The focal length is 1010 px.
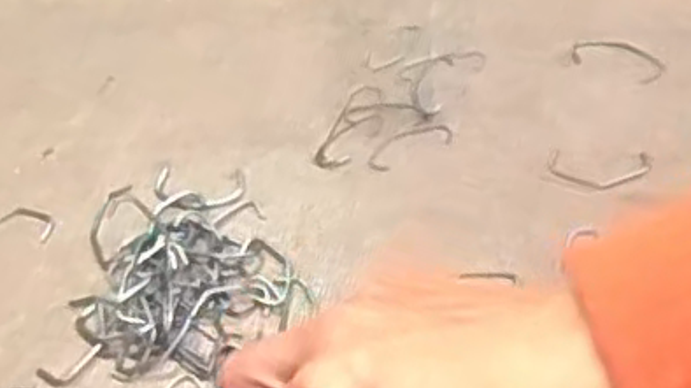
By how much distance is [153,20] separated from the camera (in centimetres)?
48.9

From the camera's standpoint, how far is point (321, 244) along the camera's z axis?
405mm

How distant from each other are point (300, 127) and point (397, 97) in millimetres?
45

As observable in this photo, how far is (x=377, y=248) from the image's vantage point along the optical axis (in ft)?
1.313

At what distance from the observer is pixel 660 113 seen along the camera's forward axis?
42.4 centimetres

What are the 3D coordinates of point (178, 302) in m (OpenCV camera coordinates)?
(-0.064, 0.042, 0.396)

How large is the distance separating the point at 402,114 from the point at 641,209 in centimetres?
11.0

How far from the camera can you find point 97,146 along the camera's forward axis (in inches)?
17.56

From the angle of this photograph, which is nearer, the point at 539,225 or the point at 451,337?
the point at 451,337

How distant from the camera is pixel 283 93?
455mm

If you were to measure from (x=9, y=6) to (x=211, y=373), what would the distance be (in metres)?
0.230

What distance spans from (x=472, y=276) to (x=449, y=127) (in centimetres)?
7.4

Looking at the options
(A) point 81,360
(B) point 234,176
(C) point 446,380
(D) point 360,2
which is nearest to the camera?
(C) point 446,380

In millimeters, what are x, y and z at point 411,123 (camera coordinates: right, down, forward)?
(29, -31, 438)

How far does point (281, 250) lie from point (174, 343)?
0.055m

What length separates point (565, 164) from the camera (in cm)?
41.6

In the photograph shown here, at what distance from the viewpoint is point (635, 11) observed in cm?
46.2

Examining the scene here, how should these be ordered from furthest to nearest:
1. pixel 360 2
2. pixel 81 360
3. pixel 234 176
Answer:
pixel 360 2 → pixel 234 176 → pixel 81 360

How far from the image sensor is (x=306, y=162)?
43.1 centimetres

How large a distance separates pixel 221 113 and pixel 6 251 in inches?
4.18

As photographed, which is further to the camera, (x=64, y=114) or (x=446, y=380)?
(x=64, y=114)

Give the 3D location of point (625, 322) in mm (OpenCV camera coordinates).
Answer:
(72, 33, 256)

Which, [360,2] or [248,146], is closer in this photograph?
[248,146]
